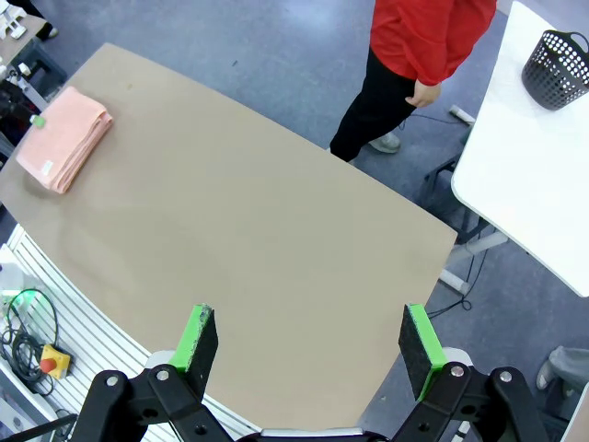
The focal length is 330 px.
<question>I want the one farther from the camera, the spot at pixel (330, 101) or the spot at pixel (68, 98).</question>
<answer>the spot at pixel (330, 101)</answer>
<question>Range to the spot at pixel (492, 80) (centimeters)?</question>
<answer>87.3 cm</answer>
<question>Need depth of the spot at pixel (83, 122) from the camera. Measure in centimeters.</question>
<answer>69.5 cm</answer>
